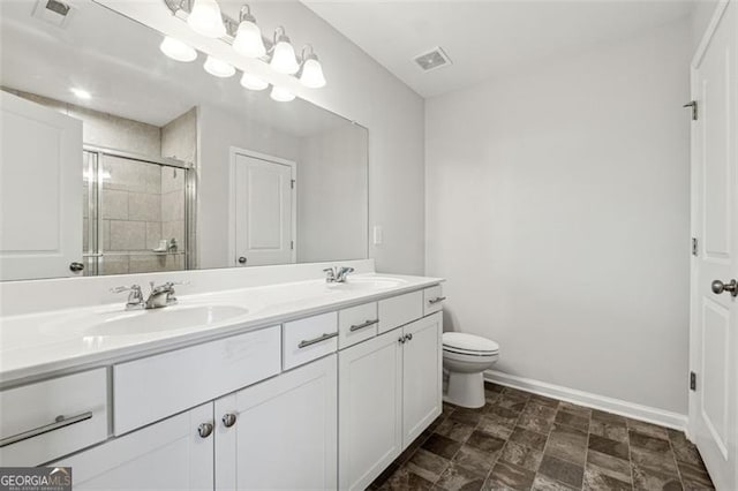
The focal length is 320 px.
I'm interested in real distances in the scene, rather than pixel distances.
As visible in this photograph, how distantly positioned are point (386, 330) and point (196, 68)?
1392 mm

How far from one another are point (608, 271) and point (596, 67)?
4.39 feet

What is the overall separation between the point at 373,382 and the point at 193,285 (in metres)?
0.84

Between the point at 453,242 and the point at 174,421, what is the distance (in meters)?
2.30

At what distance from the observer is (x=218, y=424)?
2.73ft

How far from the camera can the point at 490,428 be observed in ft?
6.12

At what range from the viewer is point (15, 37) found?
3.10 feet

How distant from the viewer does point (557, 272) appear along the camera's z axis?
223 centimetres

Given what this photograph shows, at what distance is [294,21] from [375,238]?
1.35 metres

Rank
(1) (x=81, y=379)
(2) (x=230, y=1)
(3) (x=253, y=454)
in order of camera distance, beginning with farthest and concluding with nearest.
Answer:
(2) (x=230, y=1) > (3) (x=253, y=454) > (1) (x=81, y=379)

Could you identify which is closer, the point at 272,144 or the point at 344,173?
the point at 272,144

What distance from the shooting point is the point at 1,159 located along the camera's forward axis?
2.94ft

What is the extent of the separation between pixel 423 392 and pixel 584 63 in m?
2.35

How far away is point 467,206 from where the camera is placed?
103 inches

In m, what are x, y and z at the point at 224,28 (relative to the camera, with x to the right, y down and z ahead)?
(-0.59, -0.89, 1.30)

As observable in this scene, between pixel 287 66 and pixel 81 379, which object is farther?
pixel 287 66

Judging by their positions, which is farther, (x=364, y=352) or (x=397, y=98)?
(x=397, y=98)

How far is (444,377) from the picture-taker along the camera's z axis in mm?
2336

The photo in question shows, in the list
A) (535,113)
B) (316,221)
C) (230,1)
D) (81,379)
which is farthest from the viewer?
(535,113)

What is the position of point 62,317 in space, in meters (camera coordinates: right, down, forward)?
(-0.89, 0.21, 0.93)

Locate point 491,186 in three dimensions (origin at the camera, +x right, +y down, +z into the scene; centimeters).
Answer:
(96, -46, 249)

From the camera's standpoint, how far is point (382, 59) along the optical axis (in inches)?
89.4

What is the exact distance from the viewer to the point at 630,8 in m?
1.77
